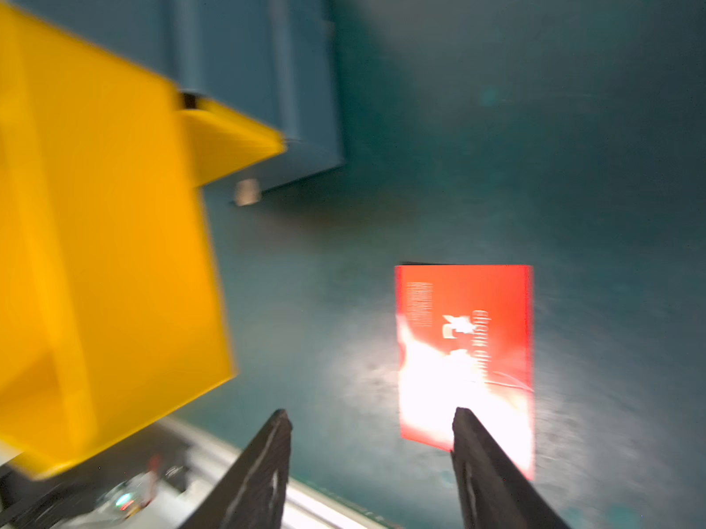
Camera-to-pixel (374,372) range? In mm, please. Roughly is fine. Tell me briefly. Close to 273 millimetres.
Distance of pixel (351,203) relative to pixel (372,459)? In mm, please. Roughly is fine. Tell me briefly. Straight line: 223 millimetres.
What's farther from the viewpoint: pixel (76,506) or pixel (372,459)? Tell me briefly. Pixel (76,506) is farther.
So how far away from us is pixel (351,203) in this picture? In mm, please. Roughly is fine. Tell me briefly. It's roughly 284 millimetres from the lens.
What depth would a depth sensor at the camera report for pixel (312,165)? In mm, please. Roughly is fine. Tell me briefly. That's 279 millimetres.
Pixel (533,383): more than 500 millimetres from the lens or not? Yes or no? No
